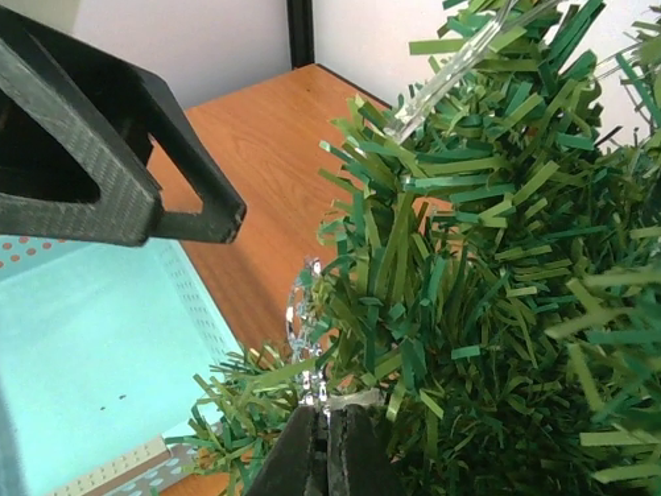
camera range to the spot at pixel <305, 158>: 62.6 cm
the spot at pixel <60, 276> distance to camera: 49.0 cm
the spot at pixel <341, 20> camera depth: 73.9 cm
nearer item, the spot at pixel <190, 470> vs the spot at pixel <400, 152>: The spot at pixel <400, 152>
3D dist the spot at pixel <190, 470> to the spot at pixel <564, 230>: 31.8 cm
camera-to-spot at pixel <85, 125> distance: 13.0 cm
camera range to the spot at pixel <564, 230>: 11.1 cm
